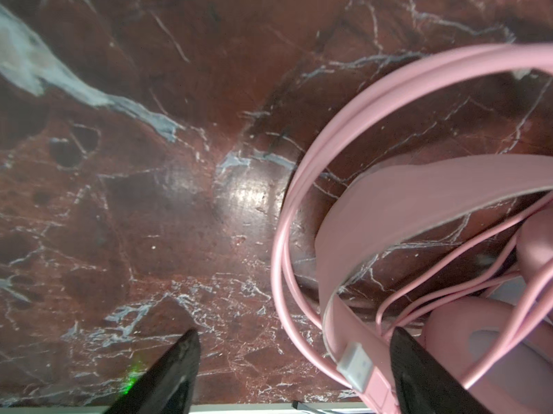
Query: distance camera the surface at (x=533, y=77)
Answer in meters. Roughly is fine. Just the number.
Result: 0.10
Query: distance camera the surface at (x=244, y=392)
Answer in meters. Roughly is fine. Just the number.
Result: 0.22
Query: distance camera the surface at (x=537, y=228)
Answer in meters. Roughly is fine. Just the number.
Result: 0.14
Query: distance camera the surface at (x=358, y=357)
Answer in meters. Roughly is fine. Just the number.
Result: 0.11
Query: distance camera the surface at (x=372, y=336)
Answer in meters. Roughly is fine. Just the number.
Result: 0.12
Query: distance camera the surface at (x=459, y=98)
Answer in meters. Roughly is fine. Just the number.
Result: 0.10
